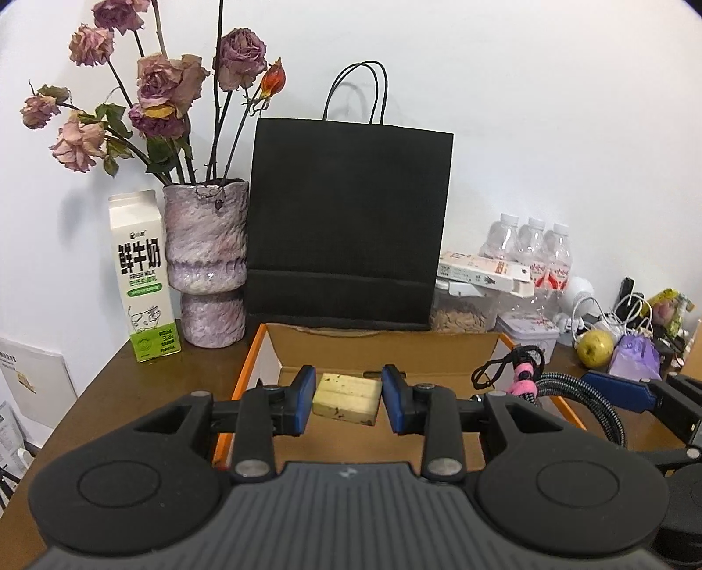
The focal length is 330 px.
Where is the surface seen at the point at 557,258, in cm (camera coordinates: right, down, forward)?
(38.8, -6.4, 52.0)

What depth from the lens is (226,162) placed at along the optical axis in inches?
18.37

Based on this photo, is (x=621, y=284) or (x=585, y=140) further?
(x=621, y=284)

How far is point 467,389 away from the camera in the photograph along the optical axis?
1.360 ft

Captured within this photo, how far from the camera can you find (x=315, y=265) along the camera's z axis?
0.43 m

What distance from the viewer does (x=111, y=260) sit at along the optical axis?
512mm

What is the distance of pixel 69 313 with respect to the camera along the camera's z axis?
0.54 meters

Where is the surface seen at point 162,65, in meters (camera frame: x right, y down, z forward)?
(-0.186, -0.225, 0.226)

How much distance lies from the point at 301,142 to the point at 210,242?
17.2cm

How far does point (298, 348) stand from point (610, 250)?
2.270ft

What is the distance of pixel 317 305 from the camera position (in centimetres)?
44.6

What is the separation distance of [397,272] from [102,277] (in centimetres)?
56.9

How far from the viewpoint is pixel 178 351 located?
1.442 feet

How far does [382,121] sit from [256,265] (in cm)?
28.9

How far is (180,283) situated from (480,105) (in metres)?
0.55

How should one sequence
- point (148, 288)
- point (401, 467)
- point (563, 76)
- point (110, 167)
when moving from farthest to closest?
point (563, 76), point (148, 288), point (110, 167), point (401, 467)

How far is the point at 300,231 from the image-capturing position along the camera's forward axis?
0.41 m

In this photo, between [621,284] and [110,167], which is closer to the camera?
[110,167]

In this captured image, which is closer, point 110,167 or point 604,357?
point 110,167

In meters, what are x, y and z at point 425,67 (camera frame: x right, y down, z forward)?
(0.124, -0.364, 0.429)

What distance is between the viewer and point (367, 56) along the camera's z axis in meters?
0.42

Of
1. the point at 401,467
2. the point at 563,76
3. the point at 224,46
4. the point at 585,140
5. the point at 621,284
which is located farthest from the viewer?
the point at 621,284

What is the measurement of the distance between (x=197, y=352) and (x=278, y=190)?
26.3 cm
